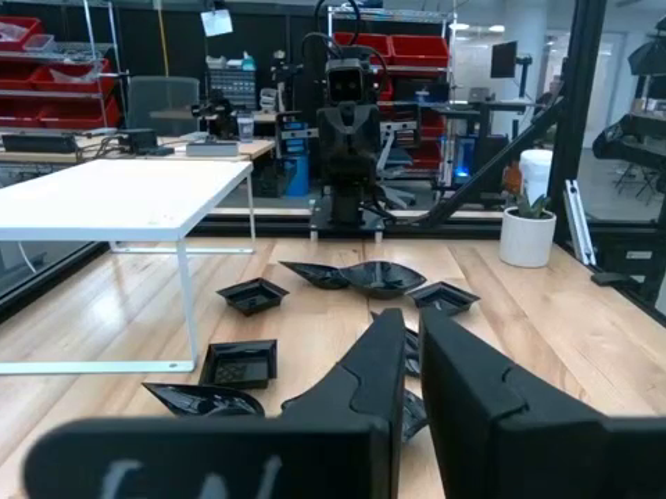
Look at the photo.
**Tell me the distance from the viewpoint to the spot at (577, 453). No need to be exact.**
The z-distance from the camera to the spot at (577, 453) is 4 cm.

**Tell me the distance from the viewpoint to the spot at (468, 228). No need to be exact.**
The z-distance from the camera to the spot at (468, 228) is 76 cm.

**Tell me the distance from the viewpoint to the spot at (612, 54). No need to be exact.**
The z-distance from the camera to the spot at (612, 54) is 321 cm.

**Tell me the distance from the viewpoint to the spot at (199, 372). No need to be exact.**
The z-distance from the camera to the spot at (199, 372) is 41 cm.

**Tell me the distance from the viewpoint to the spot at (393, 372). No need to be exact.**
The z-distance from the camera to the spot at (393, 372) is 7 cm.

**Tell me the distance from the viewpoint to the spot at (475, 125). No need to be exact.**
The z-distance from the camera to the spot at (475, 125) is 329 cm.

